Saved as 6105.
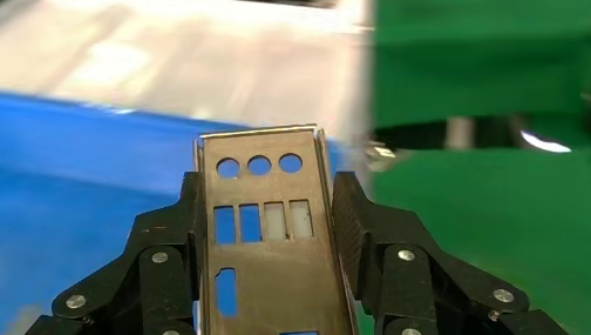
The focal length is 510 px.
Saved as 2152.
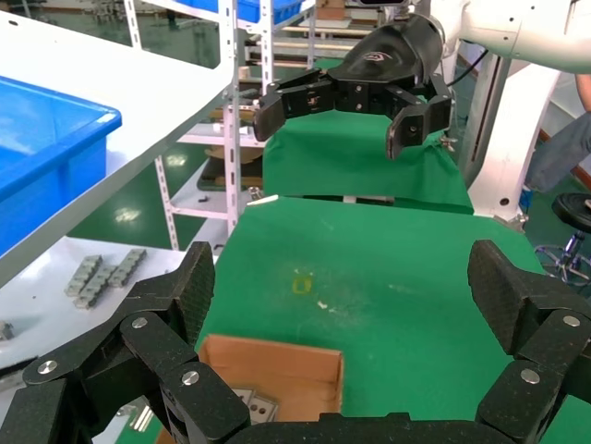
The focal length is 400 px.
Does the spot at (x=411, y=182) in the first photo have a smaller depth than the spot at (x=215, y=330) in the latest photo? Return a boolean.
false
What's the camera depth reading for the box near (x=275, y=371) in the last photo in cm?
53.1 cm
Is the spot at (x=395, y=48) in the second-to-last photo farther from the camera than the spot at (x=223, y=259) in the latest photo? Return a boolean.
true
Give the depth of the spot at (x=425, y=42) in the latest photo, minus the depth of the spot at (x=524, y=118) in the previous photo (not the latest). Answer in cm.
-107.1 cm
